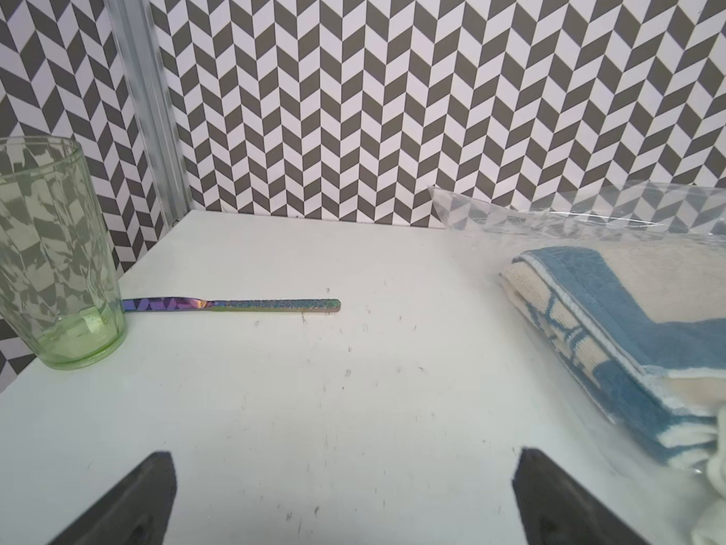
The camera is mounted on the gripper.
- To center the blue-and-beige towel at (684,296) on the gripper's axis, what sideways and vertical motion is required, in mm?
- Right by 335 millimetres, then down by 90 millimetres.
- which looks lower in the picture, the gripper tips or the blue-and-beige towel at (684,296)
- The gripper tips.
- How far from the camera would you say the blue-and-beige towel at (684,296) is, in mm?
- 315 millimetres.
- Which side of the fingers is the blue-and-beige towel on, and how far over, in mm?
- Right by 335 millimetres.
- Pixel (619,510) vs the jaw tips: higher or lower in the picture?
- Lower.
